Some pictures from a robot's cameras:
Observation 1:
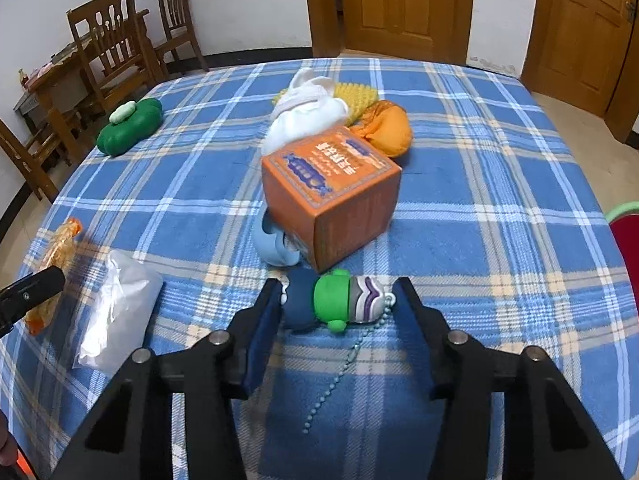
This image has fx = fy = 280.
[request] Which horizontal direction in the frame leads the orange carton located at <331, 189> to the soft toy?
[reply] left
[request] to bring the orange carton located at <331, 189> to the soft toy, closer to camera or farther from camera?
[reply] farther
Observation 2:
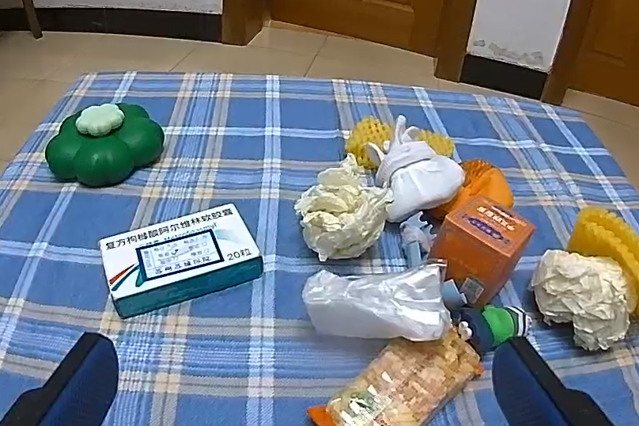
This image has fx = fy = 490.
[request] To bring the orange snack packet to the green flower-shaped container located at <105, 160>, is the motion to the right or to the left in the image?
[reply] left
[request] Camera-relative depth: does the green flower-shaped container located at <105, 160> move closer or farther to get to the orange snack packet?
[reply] closer
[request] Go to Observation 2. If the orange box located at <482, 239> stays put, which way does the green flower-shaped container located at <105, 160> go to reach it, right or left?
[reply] right
